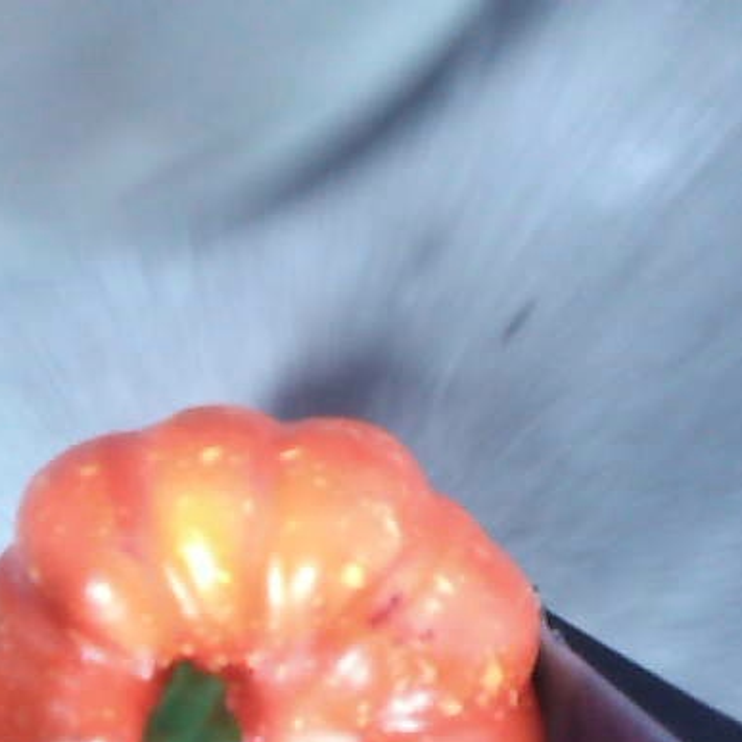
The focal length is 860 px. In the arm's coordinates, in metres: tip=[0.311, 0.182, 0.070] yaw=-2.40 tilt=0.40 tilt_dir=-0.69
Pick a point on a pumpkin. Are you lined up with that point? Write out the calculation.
Pumpkin: at (254, 672)
Where the gripper would land: (248, 624)
Error right in the image ~ 0.004 m
Error up in the image ~ 0.001 m
Image right, in the arm's axes = (cos(yaw), sin(yaw)) = (cos(-2.40), sin(-2.40)) = (-0.737, -0.675)
Image up, in the arm's axes = (-sin(yaw), cos(yaw)) = (0.675, -0.737)
Move = error right * image right + error up * image up = 0.004 * (-0.737, -0.675) + 0.001 * (0.675, -0.737) = (-0.002, -0.003) m
Target = tip + move = (0.311, 0.182) + (-0.002, -0.003) = (0.309, 0.179) m
Distance to move = sqrt((-0.002)**2 + (-0.003)**2) = 0.004 m
Lined up (within 0.02 m)? 0.004 < 0.02, so yes
